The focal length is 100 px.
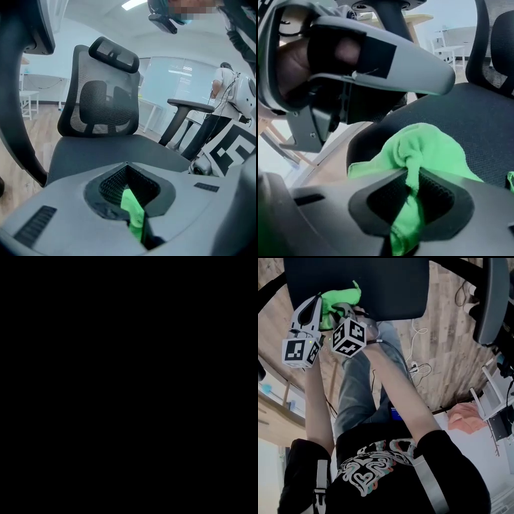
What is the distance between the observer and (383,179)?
82 mm

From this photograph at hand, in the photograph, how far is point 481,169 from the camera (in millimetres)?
79

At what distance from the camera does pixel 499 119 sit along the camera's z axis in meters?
0.106

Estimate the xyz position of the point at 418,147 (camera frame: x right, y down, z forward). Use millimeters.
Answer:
(36, 23, 108)

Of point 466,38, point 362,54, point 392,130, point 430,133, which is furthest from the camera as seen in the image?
point 466,38

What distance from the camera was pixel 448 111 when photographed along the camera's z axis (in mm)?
166

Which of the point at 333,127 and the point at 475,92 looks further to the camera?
the point at 475,92

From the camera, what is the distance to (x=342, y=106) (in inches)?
4.13

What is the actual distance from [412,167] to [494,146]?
0.128 metres

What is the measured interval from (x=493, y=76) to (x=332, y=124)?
0.449 meters

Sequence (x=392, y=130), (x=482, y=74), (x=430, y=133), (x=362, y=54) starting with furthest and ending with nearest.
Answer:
(x=482, y=74)
(x=392, y=130)
(x=430, y=133)
(x=362, y=54)

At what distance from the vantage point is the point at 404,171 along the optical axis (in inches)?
3.87

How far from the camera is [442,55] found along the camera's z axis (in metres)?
1.508

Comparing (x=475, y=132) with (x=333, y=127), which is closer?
(x=333, y=127)

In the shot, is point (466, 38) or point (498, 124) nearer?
point (498, 124)

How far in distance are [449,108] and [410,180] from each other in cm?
16.5

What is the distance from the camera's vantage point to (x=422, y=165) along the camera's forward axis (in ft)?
0.330

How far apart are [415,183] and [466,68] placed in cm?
42.9

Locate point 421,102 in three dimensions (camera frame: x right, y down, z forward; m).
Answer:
(0.080, -0.060, 0.210)

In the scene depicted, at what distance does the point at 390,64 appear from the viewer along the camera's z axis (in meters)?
0.046

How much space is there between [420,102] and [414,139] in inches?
5.17

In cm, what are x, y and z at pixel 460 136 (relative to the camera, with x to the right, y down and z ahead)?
(11.4, 1.5, 12.1)

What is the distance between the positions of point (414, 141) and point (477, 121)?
133mm
